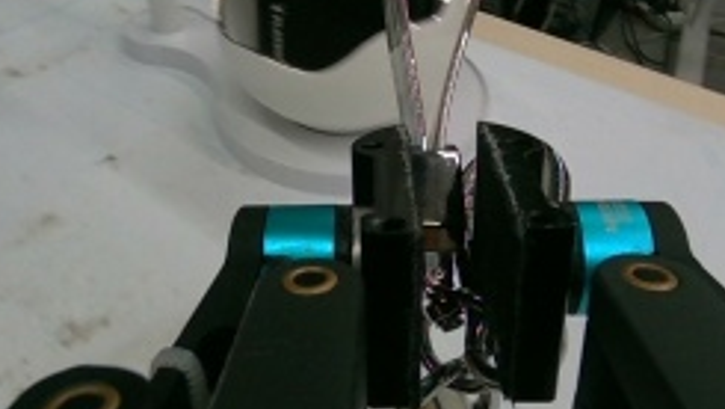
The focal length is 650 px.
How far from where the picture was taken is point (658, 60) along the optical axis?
1637mm

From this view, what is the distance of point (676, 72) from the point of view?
1503 mm

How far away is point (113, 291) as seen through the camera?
0.294 metres

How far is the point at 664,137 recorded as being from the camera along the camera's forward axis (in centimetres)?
38.4

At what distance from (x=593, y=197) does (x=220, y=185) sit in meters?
0.201

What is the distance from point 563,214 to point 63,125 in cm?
36.0

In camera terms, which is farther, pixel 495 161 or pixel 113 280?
pixel 113 280

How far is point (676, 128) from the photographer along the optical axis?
390mm

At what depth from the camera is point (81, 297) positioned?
29.2 cm

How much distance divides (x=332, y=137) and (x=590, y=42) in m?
1.525

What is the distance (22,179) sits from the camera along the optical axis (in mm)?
349

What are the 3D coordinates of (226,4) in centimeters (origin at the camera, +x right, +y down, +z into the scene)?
(-7.1, -10.4, 34.1)

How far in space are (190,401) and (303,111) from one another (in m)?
0.268

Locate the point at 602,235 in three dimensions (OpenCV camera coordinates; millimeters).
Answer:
(33, 4, 88)

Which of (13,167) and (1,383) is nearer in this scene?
(1,383)

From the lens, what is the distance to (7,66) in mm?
428

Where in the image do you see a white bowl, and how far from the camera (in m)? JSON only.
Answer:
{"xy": [282, 84], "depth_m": 0.316}

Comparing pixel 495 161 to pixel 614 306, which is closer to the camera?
pixel 614 306
